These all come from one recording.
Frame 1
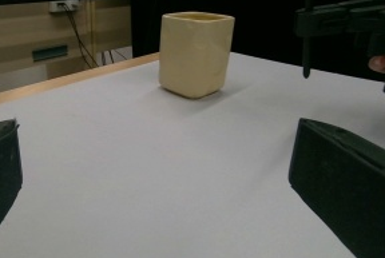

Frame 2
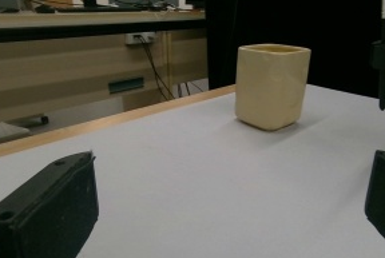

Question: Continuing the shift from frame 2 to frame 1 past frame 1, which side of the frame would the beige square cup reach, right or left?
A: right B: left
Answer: B

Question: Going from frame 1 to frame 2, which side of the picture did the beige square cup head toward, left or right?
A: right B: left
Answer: A

